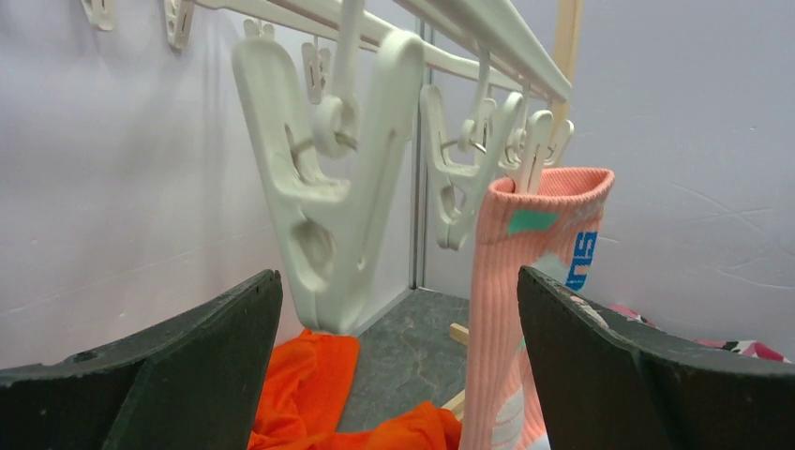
Is the pink sock at <536, 229> neither left of the centre nor in the exact middle of the photo?
yes
Moving a pointer rightward across the image, is the dangling white clip at <177, 22> reached after the pink sock at <536, 229>?
no
